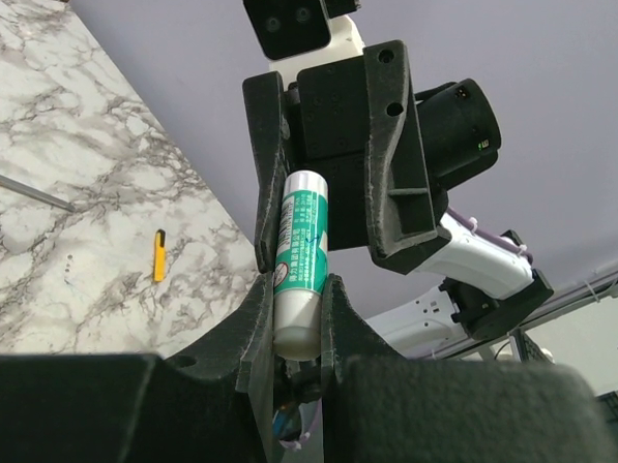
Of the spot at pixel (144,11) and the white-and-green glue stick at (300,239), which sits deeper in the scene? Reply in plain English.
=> It would be the spot at pixel (144,11).
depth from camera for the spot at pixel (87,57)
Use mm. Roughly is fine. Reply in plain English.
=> Approximately 751 millimeters.
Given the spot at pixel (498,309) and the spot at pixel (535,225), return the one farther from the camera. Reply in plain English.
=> The spot at pixel (535,225), I'd say.
